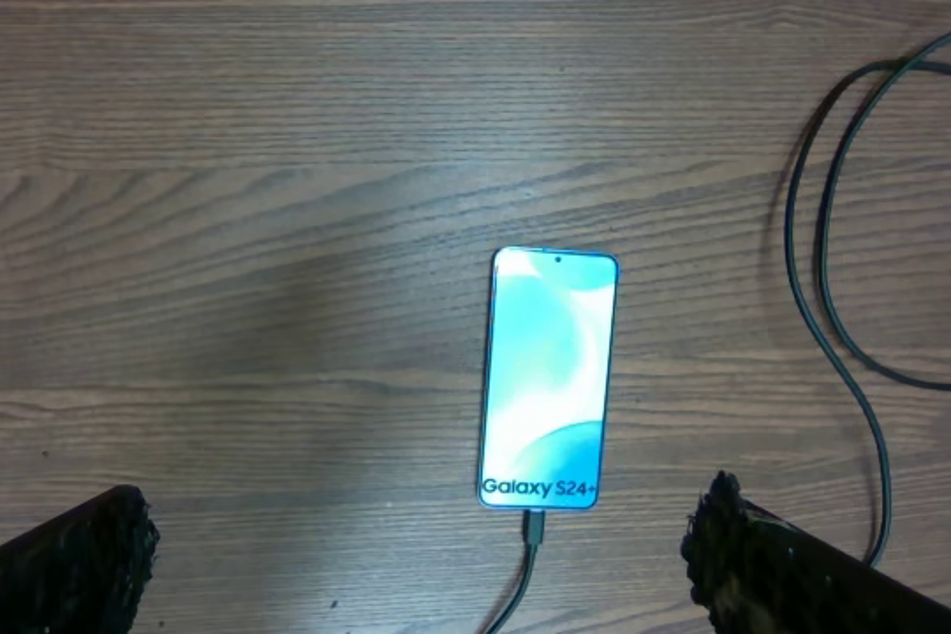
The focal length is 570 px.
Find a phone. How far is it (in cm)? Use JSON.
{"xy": [553, 284], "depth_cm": 33.9}
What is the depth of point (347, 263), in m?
0.337
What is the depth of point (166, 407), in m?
0.336
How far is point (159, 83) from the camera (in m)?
0.320
